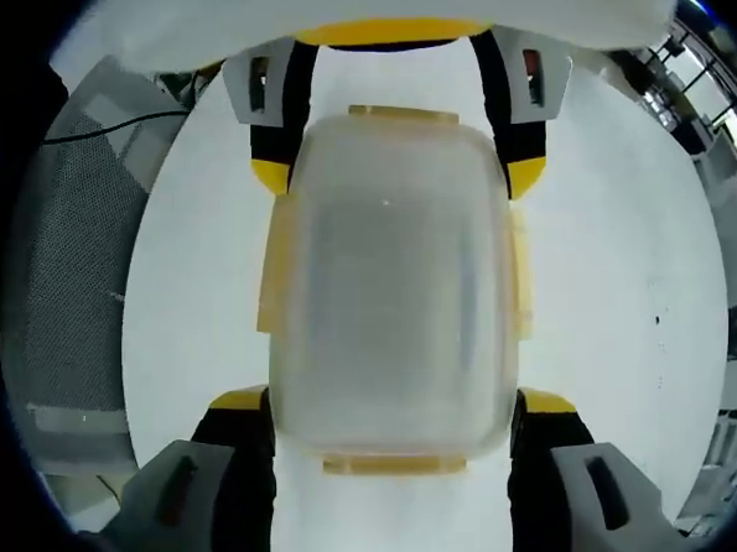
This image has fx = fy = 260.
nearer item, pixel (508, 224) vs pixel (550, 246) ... Pixel (508, 224).
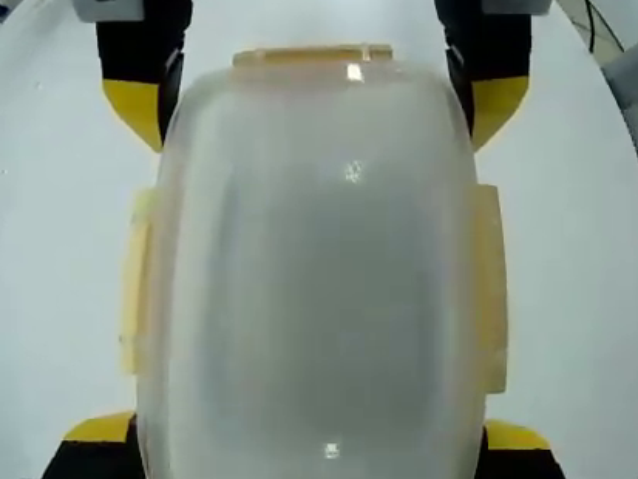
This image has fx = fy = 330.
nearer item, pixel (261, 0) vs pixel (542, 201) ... Pixel (542, 201).
